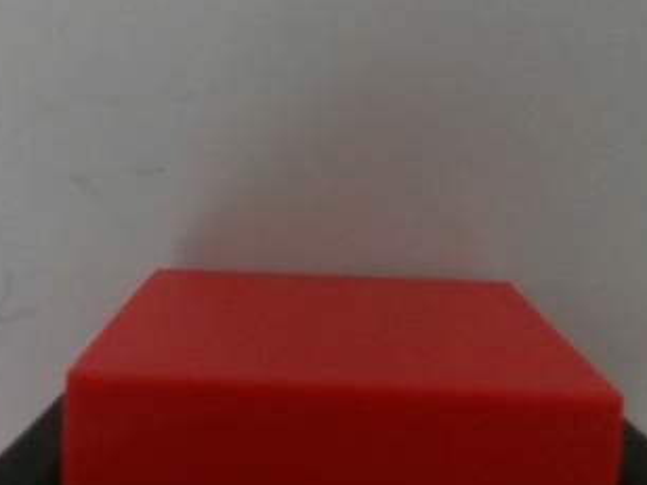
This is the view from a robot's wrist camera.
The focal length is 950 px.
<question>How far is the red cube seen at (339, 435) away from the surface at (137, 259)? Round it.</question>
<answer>Straight line: 7 cm.</answer>
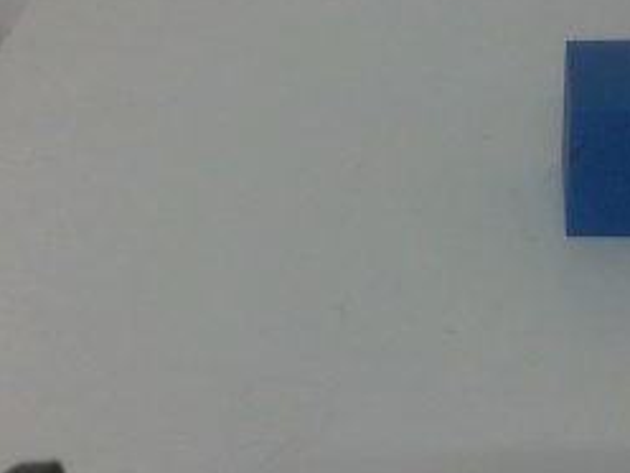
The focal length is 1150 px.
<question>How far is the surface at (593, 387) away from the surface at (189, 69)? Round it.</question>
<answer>Straight line: 26 cm.</answer>
